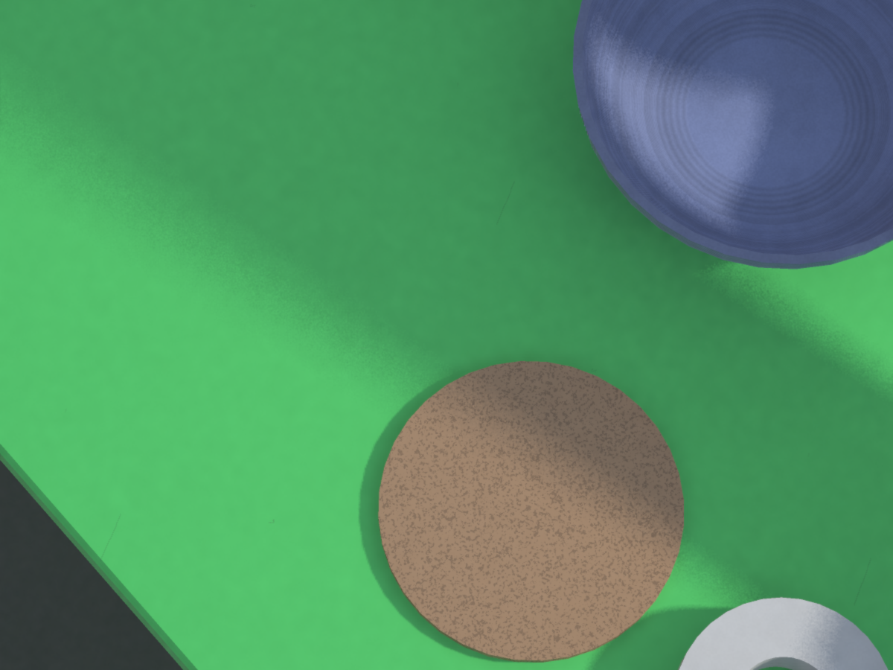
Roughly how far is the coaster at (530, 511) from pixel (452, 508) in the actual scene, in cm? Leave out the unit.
2.5

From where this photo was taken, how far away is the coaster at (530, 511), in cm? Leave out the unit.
91.3

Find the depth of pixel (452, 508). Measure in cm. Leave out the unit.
91.3

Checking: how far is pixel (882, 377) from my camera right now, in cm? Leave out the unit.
93.2

